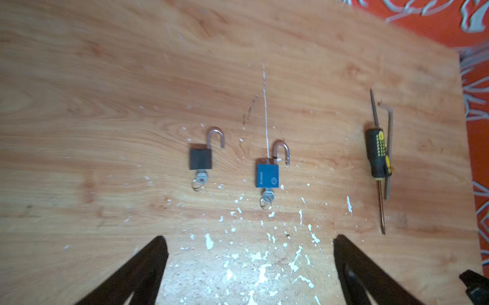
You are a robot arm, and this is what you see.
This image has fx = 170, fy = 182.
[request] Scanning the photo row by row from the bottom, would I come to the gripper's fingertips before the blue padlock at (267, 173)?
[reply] Yes.
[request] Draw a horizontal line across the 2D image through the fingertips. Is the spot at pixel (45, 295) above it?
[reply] No.
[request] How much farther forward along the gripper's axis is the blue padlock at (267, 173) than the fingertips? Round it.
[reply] Looks like 16 cm.
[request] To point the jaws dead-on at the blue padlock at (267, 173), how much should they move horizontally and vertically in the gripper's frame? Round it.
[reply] It's 3 cm right and 7 cm down in the gripper's frame.
